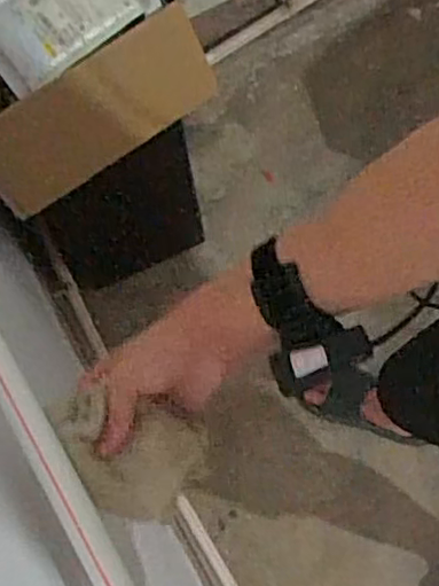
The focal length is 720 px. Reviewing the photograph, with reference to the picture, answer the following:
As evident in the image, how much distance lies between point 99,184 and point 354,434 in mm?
723

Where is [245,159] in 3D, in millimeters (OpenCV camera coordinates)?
(64, -294, 1682)

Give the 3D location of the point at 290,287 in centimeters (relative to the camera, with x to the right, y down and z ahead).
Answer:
(4.9, -0.3, 49.3)

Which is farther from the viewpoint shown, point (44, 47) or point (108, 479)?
point (44, 47)

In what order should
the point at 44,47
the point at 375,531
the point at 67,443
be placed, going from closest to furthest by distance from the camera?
the point at 67,443, the point at 44,47, the point at 375,531

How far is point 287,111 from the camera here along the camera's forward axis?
176.9cm

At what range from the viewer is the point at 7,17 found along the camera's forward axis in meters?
0.987

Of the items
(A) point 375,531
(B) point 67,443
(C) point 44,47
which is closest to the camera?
(B) point 67,443

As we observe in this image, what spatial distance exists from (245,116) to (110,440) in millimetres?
1301

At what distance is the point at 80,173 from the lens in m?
1.069

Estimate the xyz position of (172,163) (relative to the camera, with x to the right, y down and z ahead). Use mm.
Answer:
(-68, -192, 1138)

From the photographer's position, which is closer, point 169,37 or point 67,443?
point 67,443

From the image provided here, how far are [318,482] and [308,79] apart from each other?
959mm

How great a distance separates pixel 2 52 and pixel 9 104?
67mm

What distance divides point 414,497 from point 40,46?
102.0 centimetres

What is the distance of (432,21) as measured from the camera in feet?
5.878

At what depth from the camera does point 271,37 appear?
5.402 ft

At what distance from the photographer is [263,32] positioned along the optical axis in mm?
1620

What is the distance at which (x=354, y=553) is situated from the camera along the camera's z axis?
135.0 centimetres

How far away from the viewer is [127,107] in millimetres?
1030

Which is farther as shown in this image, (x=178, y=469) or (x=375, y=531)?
(x=375, y=531)

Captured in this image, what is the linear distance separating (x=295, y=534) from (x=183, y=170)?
0.729 m

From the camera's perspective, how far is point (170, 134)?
1095mm
